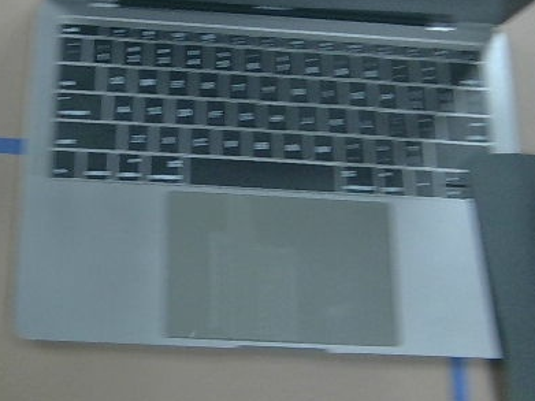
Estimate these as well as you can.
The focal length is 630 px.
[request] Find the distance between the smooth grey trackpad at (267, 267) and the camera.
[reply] about 14.8 in
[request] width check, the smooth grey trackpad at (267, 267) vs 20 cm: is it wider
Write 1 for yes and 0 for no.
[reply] 0
